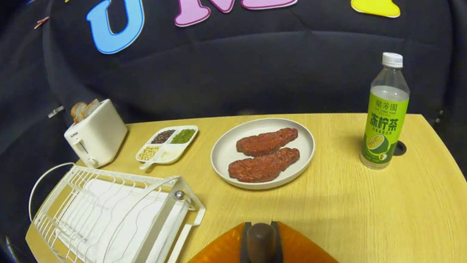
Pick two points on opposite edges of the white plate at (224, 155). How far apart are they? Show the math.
Actual size ≈ 19.2 cm
Edge pixels: (211, 153), (313, 153)
Size in the image = 313 - 211 = 102 px
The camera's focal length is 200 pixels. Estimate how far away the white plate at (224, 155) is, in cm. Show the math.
Distance = focal length × actual size / size in the image = 200 × 19.2 / 102 = 37.6 cm
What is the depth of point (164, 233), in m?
0.25
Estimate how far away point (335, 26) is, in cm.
39.8
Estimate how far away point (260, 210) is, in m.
0.28
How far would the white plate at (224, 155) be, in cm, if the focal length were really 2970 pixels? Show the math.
Distance = focal length × actual size / size in the image = 2970 × 19.2 / 102 = 559.1 cm
